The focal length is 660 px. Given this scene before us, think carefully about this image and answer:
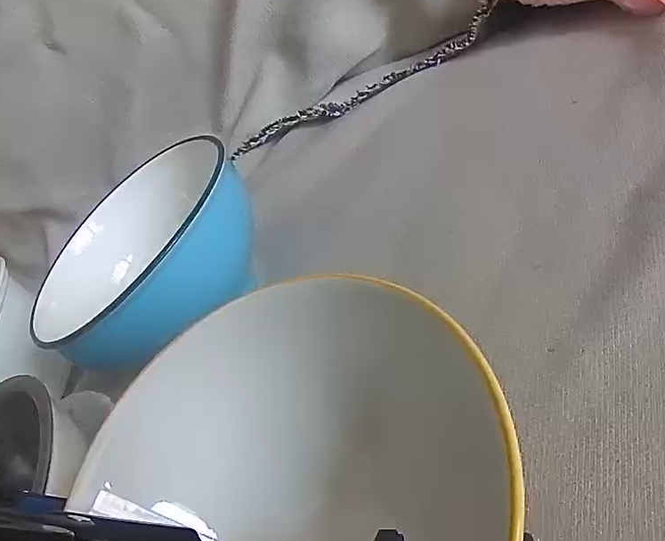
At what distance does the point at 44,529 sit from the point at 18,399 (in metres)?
0.181

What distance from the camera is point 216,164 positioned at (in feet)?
1.032

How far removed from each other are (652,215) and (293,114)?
30.8 centimetres

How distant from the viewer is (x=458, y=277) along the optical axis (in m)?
0.264

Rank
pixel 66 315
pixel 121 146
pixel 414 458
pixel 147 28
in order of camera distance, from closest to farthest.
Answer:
pixel 414 458
pixel 66 315
pixel 147 28
pixel 121 146

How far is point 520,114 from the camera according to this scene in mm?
323

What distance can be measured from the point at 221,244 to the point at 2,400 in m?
0.137

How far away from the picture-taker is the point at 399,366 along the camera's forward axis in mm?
157

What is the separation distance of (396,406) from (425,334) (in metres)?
0.021

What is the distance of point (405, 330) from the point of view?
6.09 inches

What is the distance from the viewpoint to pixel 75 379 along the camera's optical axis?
420 mm

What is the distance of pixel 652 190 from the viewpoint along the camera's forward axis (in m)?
0.234

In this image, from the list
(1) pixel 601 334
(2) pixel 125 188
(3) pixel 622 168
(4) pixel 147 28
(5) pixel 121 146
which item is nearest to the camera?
(1) pixel 601 334

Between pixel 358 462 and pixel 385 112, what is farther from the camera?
pixel 385 112

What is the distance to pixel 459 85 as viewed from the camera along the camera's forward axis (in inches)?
14.99

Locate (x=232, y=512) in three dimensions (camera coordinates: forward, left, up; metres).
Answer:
(0.181, 0.030, -0.068)

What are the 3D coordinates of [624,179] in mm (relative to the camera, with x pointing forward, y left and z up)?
(247, -115, 40)

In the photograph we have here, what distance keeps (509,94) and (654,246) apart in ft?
0.512

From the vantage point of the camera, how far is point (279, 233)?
0.377 metres

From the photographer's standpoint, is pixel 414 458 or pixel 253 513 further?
pixel 253 513

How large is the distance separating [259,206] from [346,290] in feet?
0.839

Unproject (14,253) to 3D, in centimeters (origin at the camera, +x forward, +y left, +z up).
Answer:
(64.2, 33.4, 3.0)

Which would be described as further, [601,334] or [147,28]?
[147,28]
